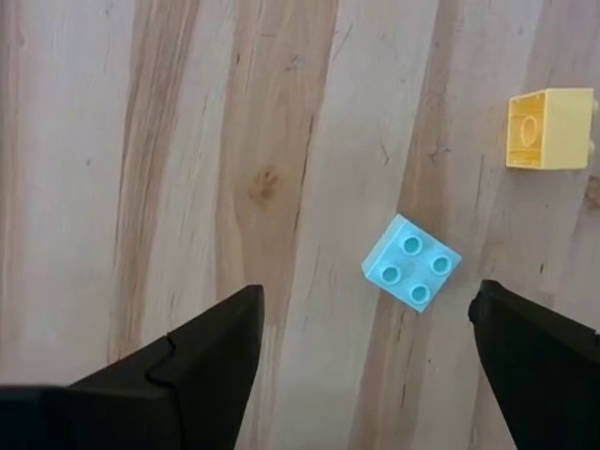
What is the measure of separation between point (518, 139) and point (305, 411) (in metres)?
0.172

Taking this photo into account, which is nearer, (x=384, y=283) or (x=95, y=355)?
(x=384, y=283)

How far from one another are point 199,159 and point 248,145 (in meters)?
0.024

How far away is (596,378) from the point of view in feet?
0.191

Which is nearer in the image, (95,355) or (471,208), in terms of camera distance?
(471,208)

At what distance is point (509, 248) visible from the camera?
193mm

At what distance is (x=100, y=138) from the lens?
191mm

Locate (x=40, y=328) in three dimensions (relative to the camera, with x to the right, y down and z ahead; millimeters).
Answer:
(-129, 52, 210)

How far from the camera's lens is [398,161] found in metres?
0.188

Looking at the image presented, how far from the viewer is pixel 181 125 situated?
189mm

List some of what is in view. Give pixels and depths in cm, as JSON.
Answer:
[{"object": "small light-blue block", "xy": [413, 264], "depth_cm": 17.5}, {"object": "yellow block", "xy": [550, 129], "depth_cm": 15.2}]

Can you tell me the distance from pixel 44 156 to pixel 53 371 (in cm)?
10.9

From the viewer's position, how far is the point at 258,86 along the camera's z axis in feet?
0.604

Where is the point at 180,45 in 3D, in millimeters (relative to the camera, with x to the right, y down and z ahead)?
(-52, -79, 182)

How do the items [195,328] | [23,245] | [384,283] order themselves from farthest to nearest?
[23,245] → [384,283] → [195,328]

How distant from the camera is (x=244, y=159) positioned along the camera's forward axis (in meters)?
0.190

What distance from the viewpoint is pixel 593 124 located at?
180 millimetres

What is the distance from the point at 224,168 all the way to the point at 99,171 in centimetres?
5.8
